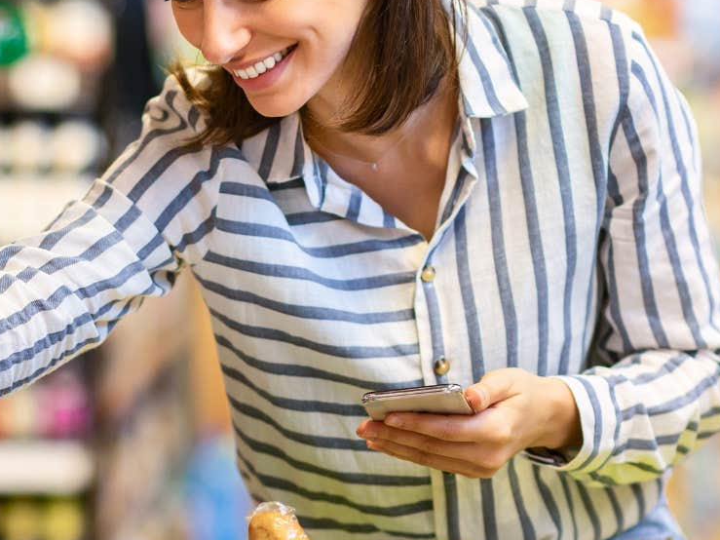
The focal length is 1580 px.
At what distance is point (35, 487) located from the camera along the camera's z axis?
4196mm

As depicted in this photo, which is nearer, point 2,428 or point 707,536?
point 2,428

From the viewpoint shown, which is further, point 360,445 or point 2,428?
point 2,428

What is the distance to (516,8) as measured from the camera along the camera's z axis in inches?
62.8

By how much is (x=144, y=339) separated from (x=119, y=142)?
1.10 m

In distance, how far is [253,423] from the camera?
1.66m

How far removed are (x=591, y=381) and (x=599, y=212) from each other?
0.22m

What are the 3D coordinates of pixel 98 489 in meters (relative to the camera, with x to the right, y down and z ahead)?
(-0.71, 0.60, 4.23)

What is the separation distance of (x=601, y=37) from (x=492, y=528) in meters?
0.49

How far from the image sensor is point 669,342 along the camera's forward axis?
1.57 meters

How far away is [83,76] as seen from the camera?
14.3 ft

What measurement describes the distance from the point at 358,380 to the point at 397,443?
0.66ft

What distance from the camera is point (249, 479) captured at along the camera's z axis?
5.66ft

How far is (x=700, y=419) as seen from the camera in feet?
5.02

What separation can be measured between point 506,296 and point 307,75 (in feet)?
1.02

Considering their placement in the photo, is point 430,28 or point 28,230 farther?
point 28,230

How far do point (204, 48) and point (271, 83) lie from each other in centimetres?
7

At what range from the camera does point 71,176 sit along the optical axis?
14.2 feet

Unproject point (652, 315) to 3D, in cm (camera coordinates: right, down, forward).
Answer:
(28, 4, 158)

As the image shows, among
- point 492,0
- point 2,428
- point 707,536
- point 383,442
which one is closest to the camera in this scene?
point 383,442

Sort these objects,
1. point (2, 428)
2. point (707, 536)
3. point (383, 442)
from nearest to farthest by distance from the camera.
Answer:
point (383, 442) → point (2, 428) → point (707, 536)

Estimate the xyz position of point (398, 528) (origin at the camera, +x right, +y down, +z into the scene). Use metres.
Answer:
(0.04, 0.26, 1.61)

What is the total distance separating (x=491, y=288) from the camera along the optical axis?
156 centimetres
